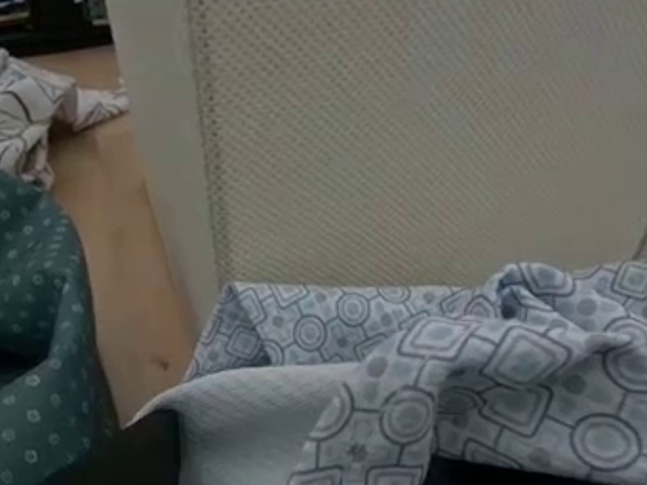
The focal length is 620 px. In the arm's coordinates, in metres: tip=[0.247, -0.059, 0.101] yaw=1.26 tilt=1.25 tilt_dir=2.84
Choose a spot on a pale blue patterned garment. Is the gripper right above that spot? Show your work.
Pale blue patterned garment: pixel (541, 402)
Going straight down, the gripper lands at: (322, 431)
Gap right in the image ≈ 0.025 m
Gap up in the image ≈ -0.021 m, after correcting for the viewing angle (in raw pixels, the point is above the landing spot)
Image right, in the arm's axes = (cos(yaw), sin(yaw)) = (cos(1.26), sin(1.26)) = (0.306, 0.952)
Image up, in the arm's axes = (-sin(yaw), cos(yaw)) = (-0.952, 0.306)
Move = gap right * image right + gap up * image up = 0.025 * (0.306, 0.952) + (-0.021) * (-0.952, 0.306) = (0.028, 0.017) m
New position = tip + move = (0.247, -0.059) + (0.028, 0.017) = (0.275, -0.042) m
Distance to move = sqrt(0.028^2 + 0.017^2) = 0.033 m
Lined up (within 0.02 m)? 0.033 >= 0.02, so no
